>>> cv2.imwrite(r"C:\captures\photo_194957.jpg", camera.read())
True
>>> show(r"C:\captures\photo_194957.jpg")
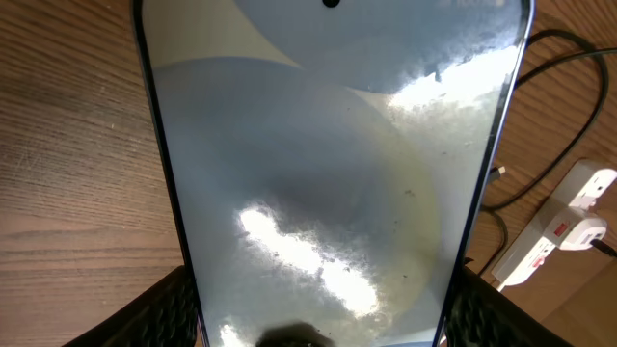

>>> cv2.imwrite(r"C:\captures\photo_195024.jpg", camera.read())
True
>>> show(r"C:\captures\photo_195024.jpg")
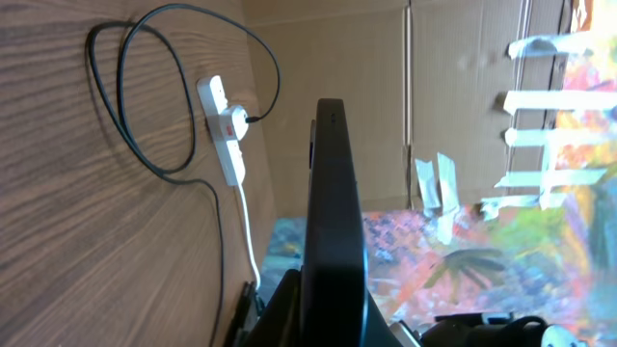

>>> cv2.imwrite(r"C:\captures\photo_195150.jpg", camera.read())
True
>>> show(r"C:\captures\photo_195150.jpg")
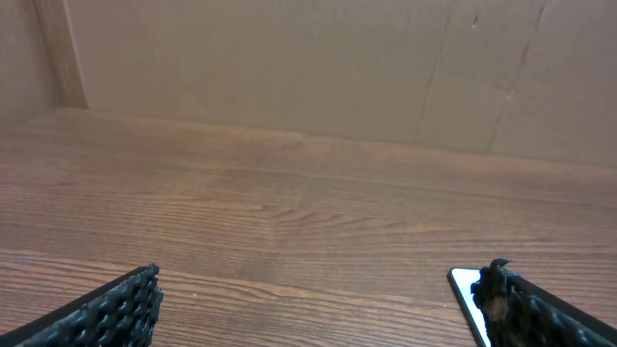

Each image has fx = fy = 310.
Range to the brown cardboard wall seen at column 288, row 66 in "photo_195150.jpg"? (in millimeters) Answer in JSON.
{"value_mm": 569}
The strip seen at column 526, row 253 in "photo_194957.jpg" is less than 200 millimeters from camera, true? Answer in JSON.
{"value": false}
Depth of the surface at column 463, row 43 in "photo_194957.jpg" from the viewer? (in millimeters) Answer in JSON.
{"value_mm": 61}
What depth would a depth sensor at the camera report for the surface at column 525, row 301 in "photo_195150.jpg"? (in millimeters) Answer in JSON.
{"value_mm": 73}
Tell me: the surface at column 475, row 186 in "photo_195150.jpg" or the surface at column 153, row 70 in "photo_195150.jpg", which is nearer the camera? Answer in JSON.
{"value": "surface at column 475, row 186 in \"photo_195150.jpg\""}
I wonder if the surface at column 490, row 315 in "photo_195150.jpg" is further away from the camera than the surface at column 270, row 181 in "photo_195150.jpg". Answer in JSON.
{"value": false}
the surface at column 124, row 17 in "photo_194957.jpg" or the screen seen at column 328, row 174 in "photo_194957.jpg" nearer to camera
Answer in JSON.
{"value": "screen seen at column 328, row 174 in \"photo_194957.jpg\""}
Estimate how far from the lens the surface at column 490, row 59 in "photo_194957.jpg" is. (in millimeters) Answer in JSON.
{"value_mm": 62}
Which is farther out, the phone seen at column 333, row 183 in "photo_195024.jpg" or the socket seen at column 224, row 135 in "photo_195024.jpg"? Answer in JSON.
{"value": "socket"}
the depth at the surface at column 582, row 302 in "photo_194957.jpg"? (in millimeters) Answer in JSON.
{"value_mm": 668}
